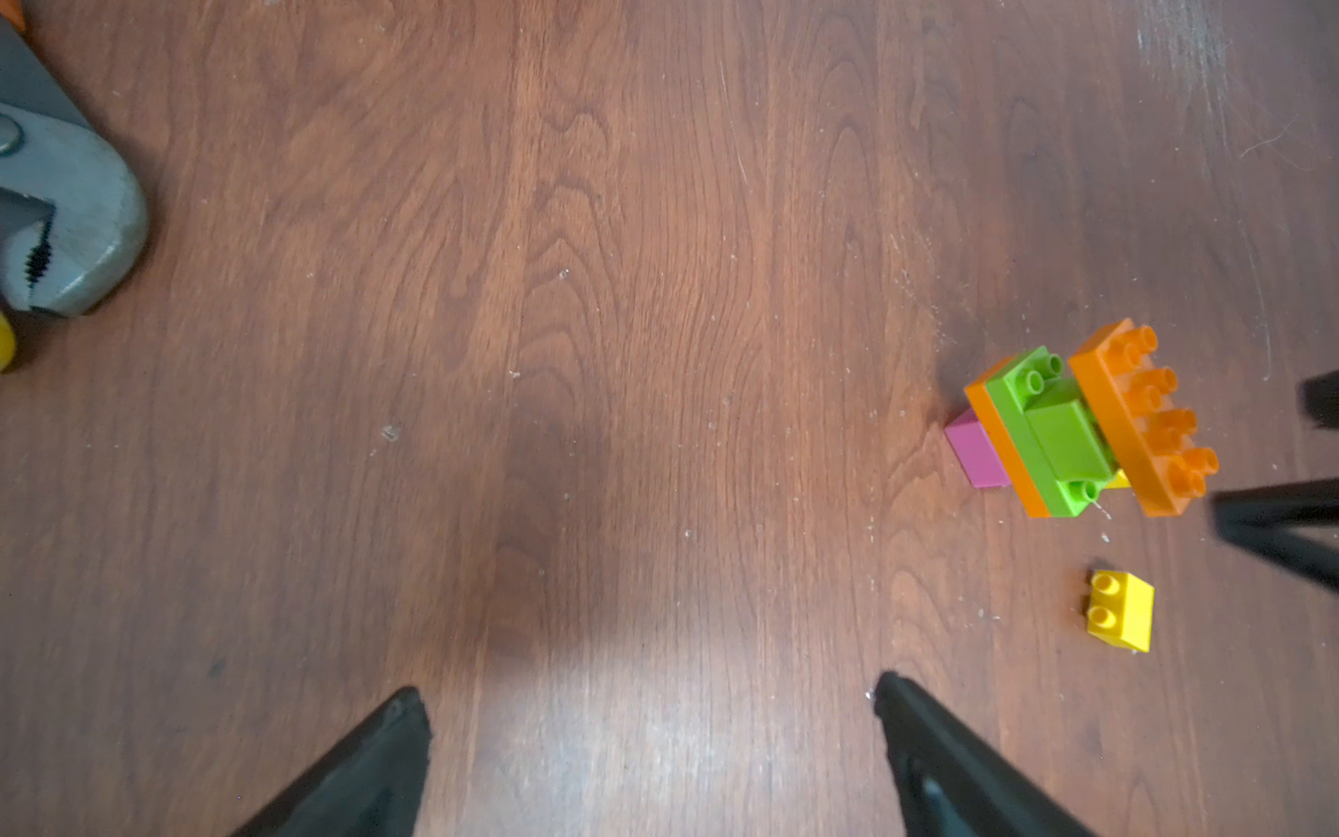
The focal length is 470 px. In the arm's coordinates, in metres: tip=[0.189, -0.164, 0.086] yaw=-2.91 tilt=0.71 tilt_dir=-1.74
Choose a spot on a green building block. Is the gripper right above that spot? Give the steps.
Green building block: pixel (1062, 420)
Where the gripper would land: (588, 618)
Gap right in the image ≈ 0.185 m
Gap up in the image ≈ 0.069 m
Image right, in the arm's axes = (cos(yaw), sin(yaw)) = (cos(-2.91), sin(-2.91)) = (-0.973, -0.230)
Image up, in the arm's axes = (-sin(yaw), cos(yaw)) = (0.230, -0.973)
Move = gap right × image right + gap up × image up = 0.185 × (-0.973, -0.230) + 0.069 × (0.230, -0.973) = (-0.164, -0.110) m
Target = tip + move = (0.189, -0.164) + (-0.164, -0.110) = (0.025, -0.274) m
Distance to move = √((-0.164)² + (-0.110)²) = 0.197 m
Lined up (within 0.02 m)? 0.197 ≥ 0.02, so no
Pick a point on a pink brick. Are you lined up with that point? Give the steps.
Pink brick: pixel (969, 440)
Where the gripper would land: (588, 618)
Gap right in the image ≈ 0.182 m
Gap up in the image ≈ 0.068 m
Image right, in the arm's axes = (cos(yaw), sin(yaw)) = (cos(-2.91), sin(-2.91)) = (-0.973, -0.230)
Image up, in the arm's axes = (-sin(yaw), cos(yaw)) = (0.230, -0.973)
Move = gap right × image right + gap up × image up = 0.182 × (-0.973, -0.230) + 0.068 × (0.230, -0.973) = (-0.161, -0.108) m
Target = tip + move = (0.189, -0.164) + (-0.161, -0.108) = (0.028, -0.272) m
Distance to move = √((-0.161)² + (-0.108)²) = 0.194 m
Lined up (within 0.02 m)? 0.194 ≥ 0.02, so no
